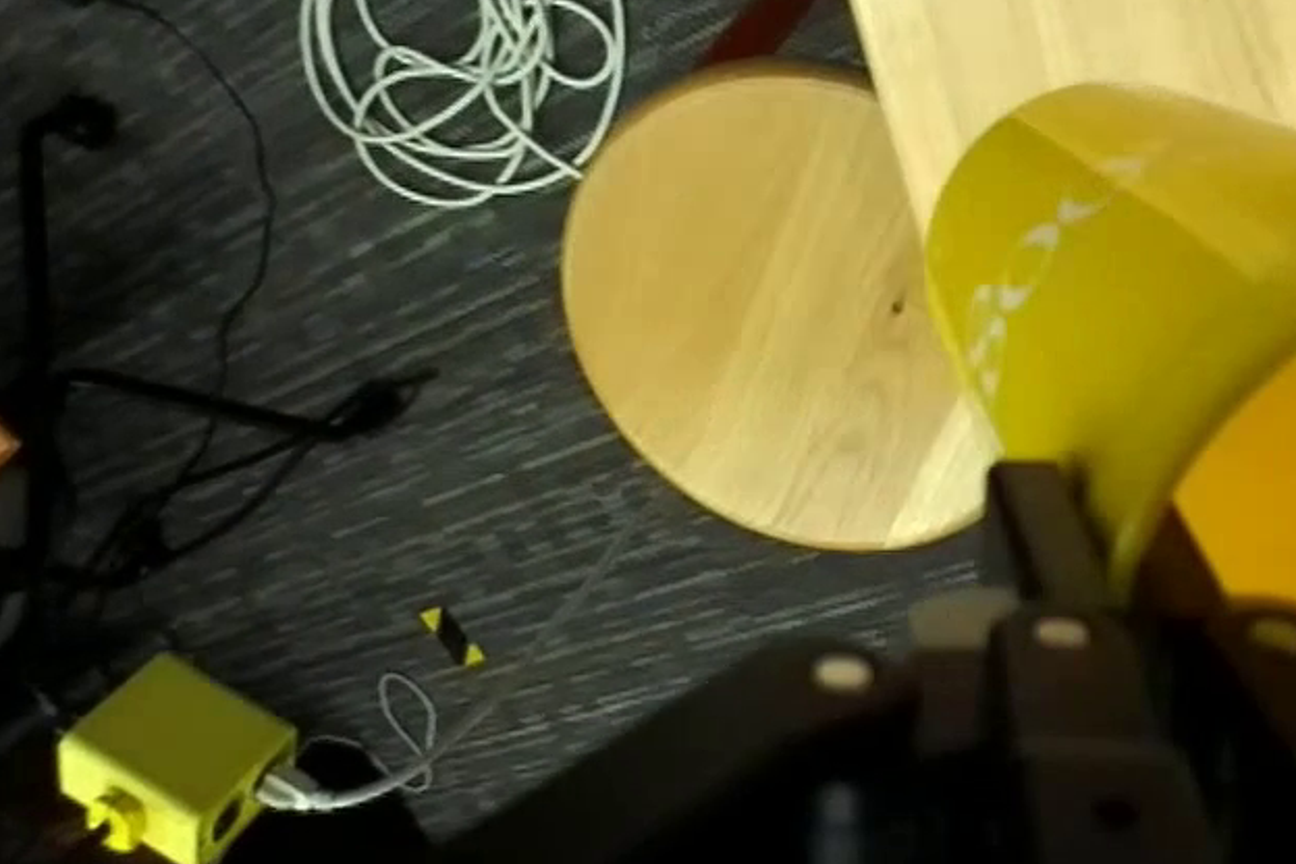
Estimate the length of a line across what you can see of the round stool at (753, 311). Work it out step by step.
True size ~ 32.5 cm
Edge pixels: (679, 82), (831, 548)
Size in the image = sqrt((831 - 679)**2 + (548 - 82)**2) = 490 px
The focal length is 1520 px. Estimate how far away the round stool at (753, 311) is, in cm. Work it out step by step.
Distance from the camera = focal length * true size / size in the image = 1520 * 32.5 / 490 = 100.8 cm
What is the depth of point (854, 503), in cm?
100.0
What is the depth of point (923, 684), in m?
0.126
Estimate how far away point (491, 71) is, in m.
1.705
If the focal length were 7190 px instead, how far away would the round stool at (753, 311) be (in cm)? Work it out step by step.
Distance from the camera = focal length * true size / size in the image = 7190 * 32.5 / 490 = 476.9 cm
